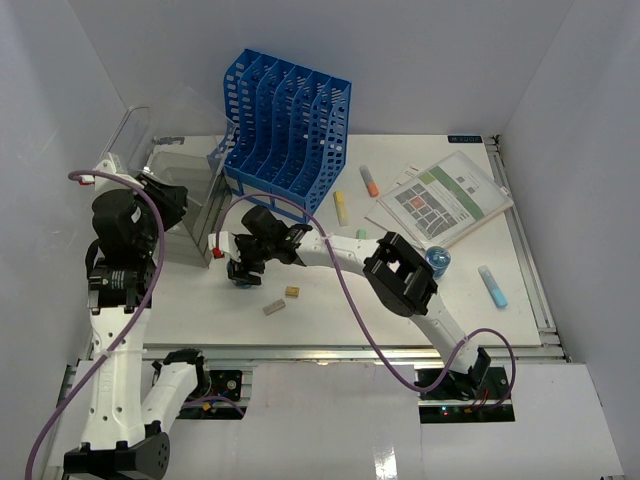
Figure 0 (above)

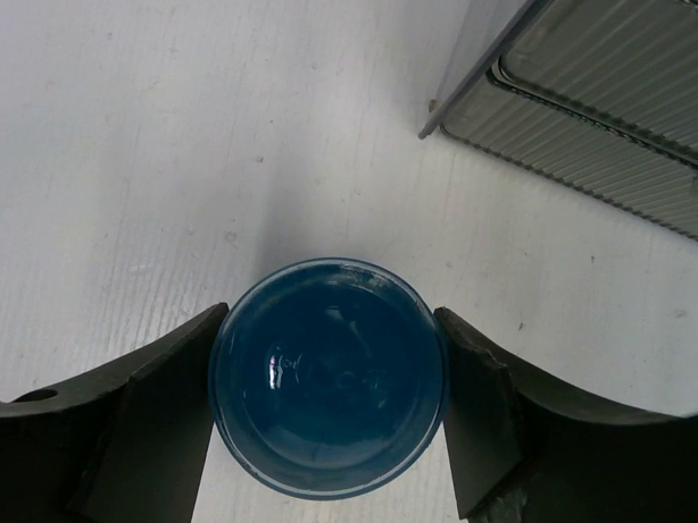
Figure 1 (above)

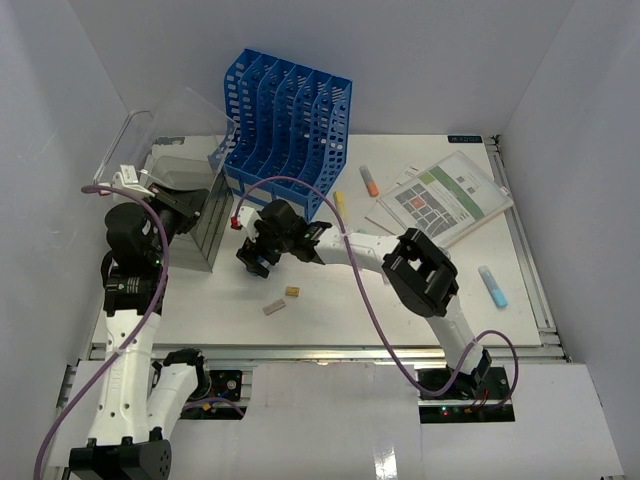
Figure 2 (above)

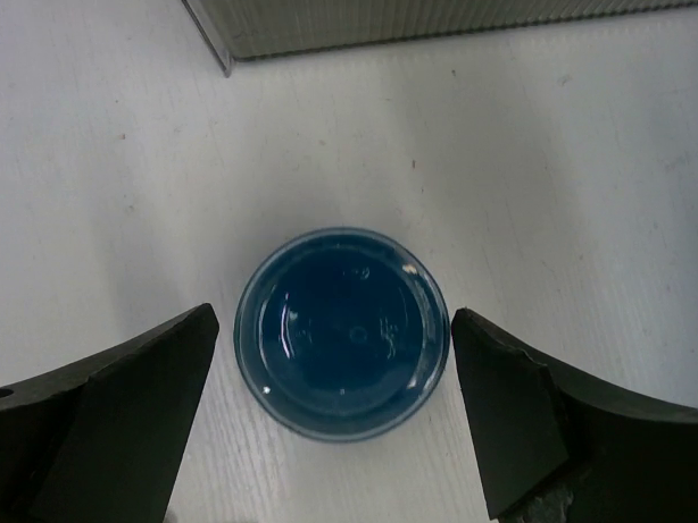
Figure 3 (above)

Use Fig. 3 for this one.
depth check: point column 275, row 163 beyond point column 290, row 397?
Yep

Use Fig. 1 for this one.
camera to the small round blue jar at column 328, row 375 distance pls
It's about 118 mm away.

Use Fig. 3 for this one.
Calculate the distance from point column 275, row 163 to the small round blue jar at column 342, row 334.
Straight line: 94 mm.

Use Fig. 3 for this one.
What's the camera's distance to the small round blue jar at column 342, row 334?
It's roughly 146 mm from the lens.

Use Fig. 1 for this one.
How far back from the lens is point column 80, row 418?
Its depth is about 67 mm.

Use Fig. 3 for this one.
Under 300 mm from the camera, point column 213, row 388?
Yep

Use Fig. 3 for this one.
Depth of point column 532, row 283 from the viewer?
It's about 200 mm away.

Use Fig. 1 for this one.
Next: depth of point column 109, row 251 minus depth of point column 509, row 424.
96 mm farther.

